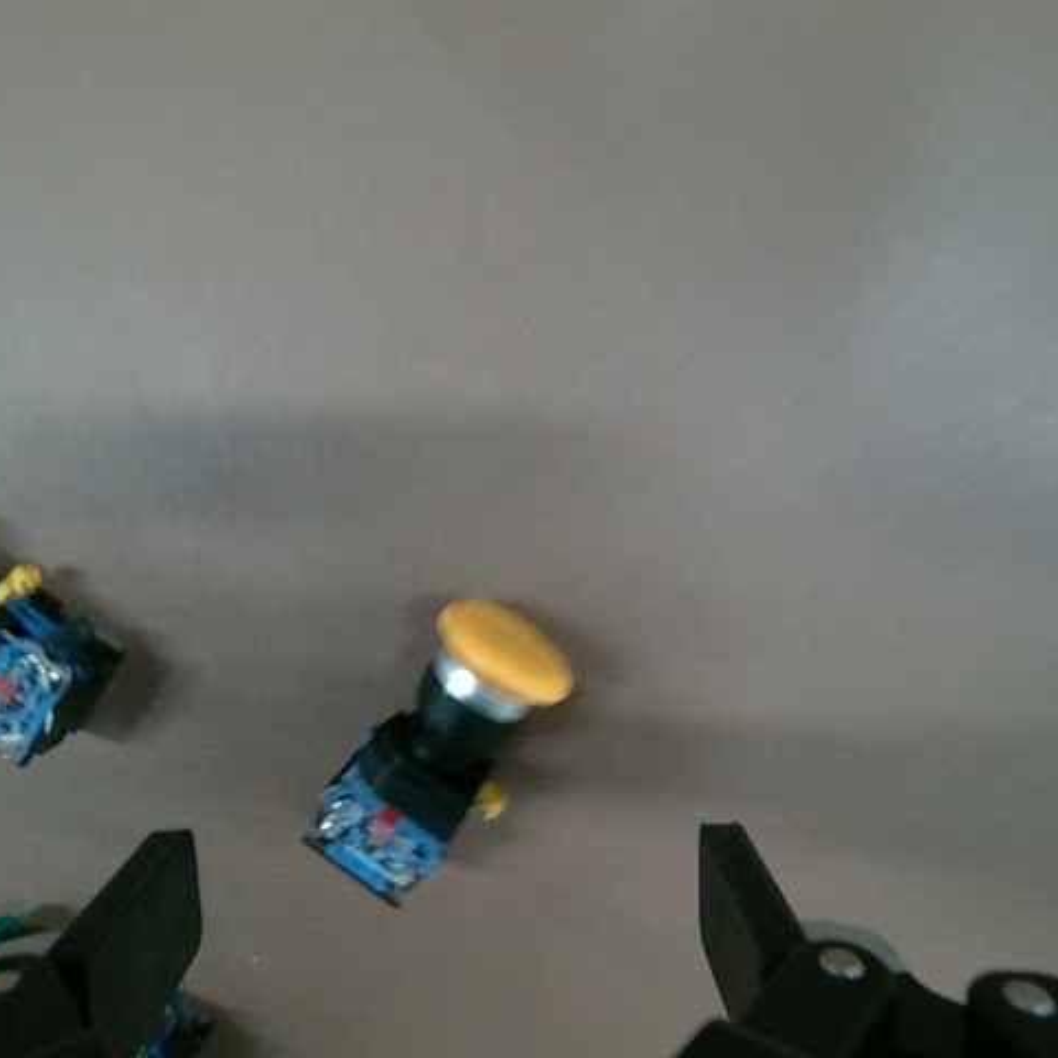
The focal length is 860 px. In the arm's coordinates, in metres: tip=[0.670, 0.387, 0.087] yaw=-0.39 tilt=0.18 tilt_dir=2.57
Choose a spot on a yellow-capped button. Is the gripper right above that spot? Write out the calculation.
Yellow-capped button: pixel (435, 737)
Spot straight below the gripper: (500, 746)
Offset right in the picture ≈ -0.016 m
Offset up in the picture ≈ 0.003 m
Picture right, in the arm's axes = (cos(yaw), sin(yaw)) = (cos(-0.39), sin(-0.39)) = (0.925, -0.380)
Picture up, in the arm's axes = (-sin(yaw), cos(yaw)) = (0.380, 0.925)
Move = offset right * picture right + offset up * picture up = -0.016 * (0.925, -0.380) + 0.003 * (0.380, 0.925) = (-0.014, 0.009) m
Target = tip + move = (0.670, 0.387) + (-0.014, 0.009) = (0.656, 0.396) m
Length of the move = sqrt((-0.014)^2 + 0.009^2) = 0.017 m
Lined up (within 0.02 m)? 0.017 < 0.02, so yes
